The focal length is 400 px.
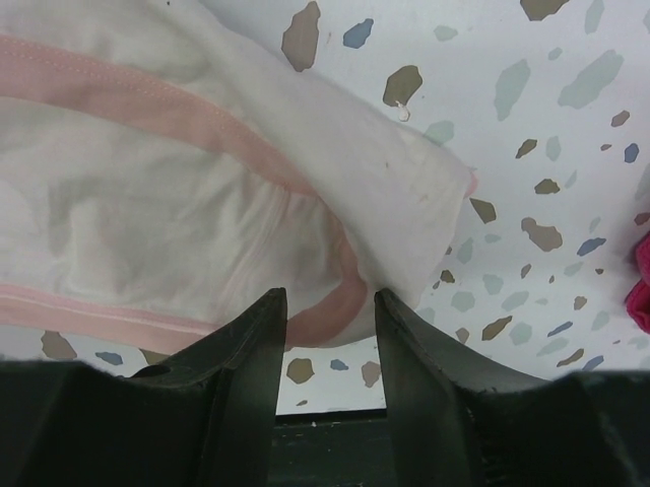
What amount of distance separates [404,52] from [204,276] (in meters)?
0.116

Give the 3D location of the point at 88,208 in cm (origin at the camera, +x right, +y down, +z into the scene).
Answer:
(-8.8, -1.5, 14.3)

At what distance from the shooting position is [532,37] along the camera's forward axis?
0.145m

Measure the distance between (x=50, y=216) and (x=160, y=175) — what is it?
0.137 ft

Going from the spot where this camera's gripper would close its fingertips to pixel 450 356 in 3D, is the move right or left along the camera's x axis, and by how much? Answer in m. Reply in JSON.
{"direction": "right", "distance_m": 0.026}

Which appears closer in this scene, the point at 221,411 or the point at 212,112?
the point at 221,411

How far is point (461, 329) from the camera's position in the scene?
0.717ft

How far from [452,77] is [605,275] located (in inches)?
6.00

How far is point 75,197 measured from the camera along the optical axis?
0.139m

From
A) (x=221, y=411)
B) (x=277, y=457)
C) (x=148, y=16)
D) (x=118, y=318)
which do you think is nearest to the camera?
(x=221, y=411)

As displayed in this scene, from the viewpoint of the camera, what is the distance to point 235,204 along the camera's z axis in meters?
0.154

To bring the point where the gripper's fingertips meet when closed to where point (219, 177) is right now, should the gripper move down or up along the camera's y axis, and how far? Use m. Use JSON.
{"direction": "up", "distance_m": 0.045}

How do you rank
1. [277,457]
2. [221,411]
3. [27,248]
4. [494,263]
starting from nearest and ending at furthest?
[221,411], [27,248], [494,263], [277,457]

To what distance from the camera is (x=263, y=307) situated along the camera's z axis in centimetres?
12.0

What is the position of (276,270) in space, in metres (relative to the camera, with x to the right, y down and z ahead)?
(-0.024, 0.009, 0.171)

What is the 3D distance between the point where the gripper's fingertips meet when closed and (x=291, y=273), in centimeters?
2.9

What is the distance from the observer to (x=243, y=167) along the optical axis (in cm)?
14.9

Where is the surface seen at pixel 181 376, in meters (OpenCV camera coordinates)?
(-0.027, 0.022, 0.070)

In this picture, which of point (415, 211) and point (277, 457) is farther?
point (277, 457)

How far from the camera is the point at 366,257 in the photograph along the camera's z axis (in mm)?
162

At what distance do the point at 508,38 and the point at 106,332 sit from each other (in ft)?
0.646

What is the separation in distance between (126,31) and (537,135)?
0.157 metres

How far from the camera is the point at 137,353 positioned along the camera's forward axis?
18.2cm

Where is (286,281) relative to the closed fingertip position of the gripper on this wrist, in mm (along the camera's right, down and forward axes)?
(-19, -4, 25)

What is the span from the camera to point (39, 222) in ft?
0.461

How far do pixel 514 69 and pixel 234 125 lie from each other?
107 mm

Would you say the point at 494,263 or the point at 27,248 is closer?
the point at 27,248
